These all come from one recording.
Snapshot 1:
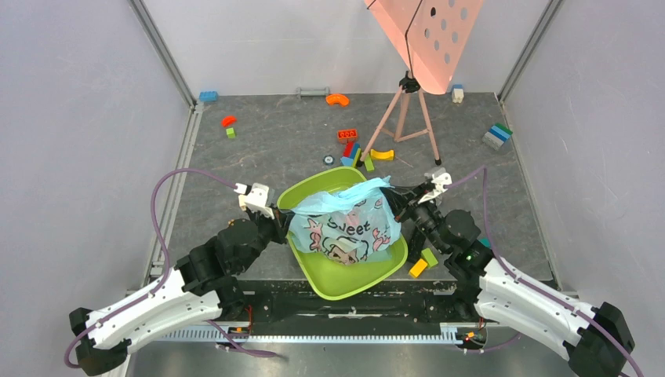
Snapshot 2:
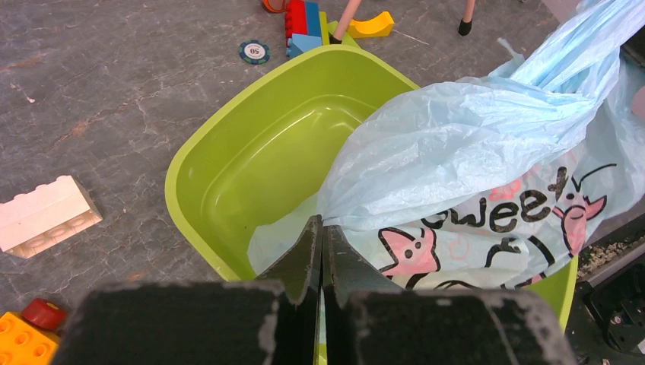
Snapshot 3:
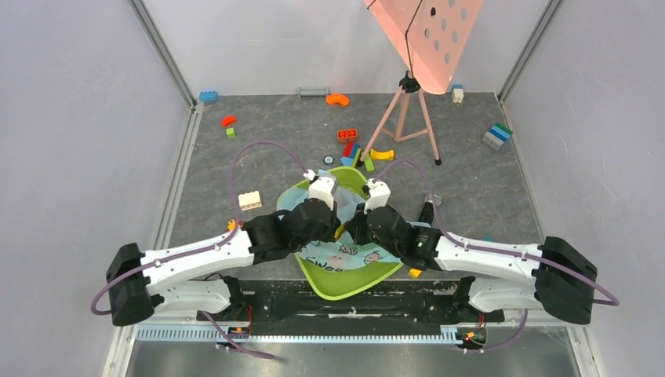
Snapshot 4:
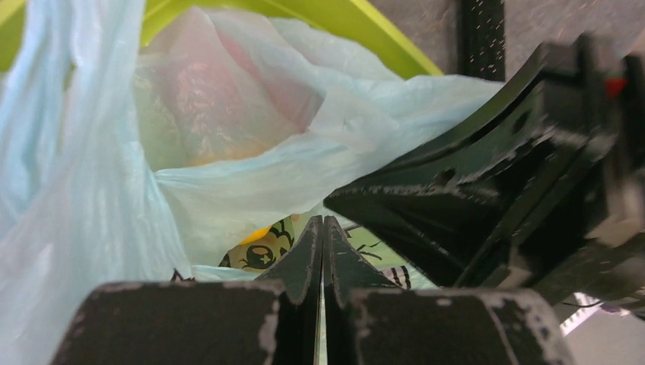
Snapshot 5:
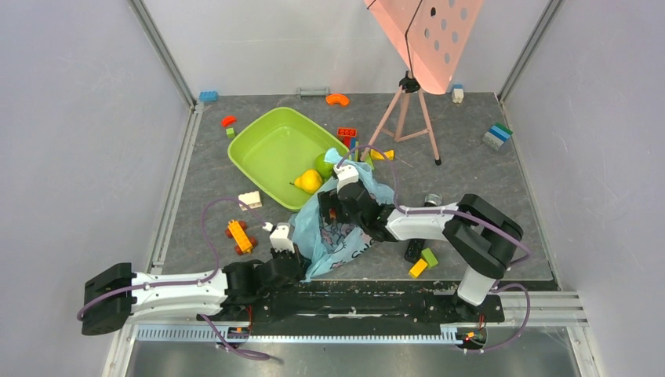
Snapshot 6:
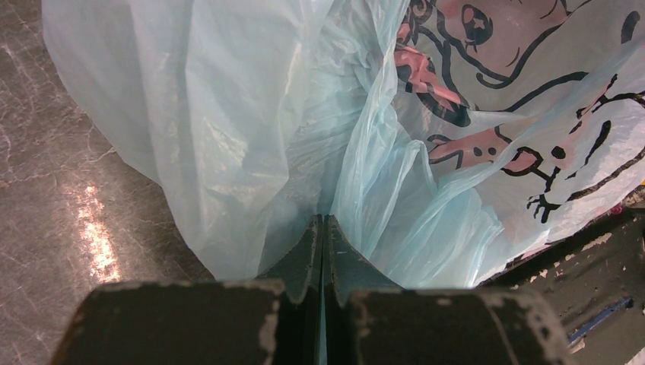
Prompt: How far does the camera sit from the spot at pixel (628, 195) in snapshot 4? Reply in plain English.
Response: 7.6 cm or so.

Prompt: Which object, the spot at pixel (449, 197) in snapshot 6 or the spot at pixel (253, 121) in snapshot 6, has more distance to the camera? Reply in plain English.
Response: That's the spot at pixel (449, 197) in snapshot 6.

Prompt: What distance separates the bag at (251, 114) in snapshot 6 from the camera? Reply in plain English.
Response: Roughly 13.4 cm from the viewpoint.

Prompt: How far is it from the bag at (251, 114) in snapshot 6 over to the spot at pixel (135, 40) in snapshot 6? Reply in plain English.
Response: Approximately 4.9 cm.

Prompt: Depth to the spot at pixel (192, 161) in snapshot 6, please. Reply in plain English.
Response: The spot at pixel (192, 161) in snapshot 6 sits about 12.6 cm away.

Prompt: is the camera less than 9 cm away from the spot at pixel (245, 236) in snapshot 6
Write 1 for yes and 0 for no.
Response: 0

